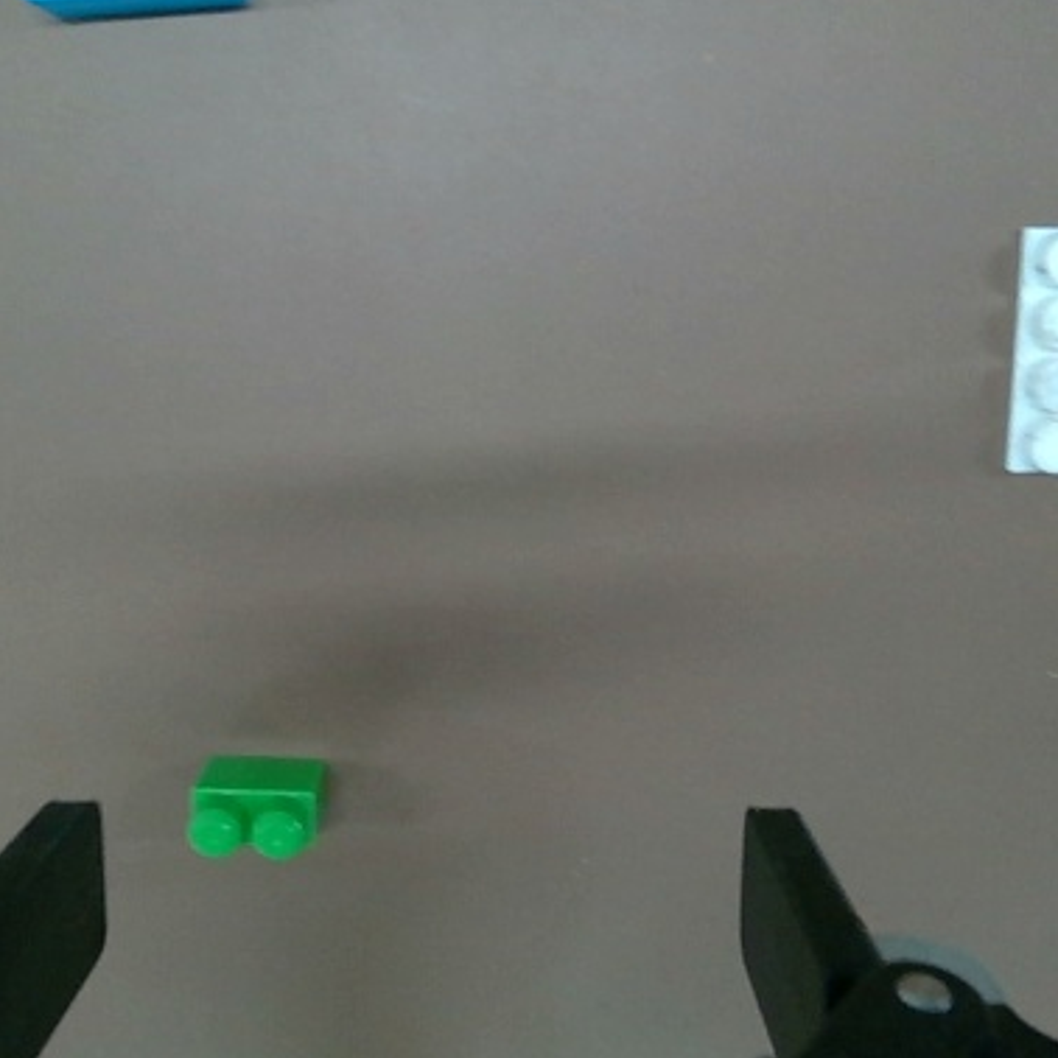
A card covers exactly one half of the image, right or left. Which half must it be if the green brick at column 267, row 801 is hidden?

Left

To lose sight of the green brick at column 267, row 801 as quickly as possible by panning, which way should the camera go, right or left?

Right

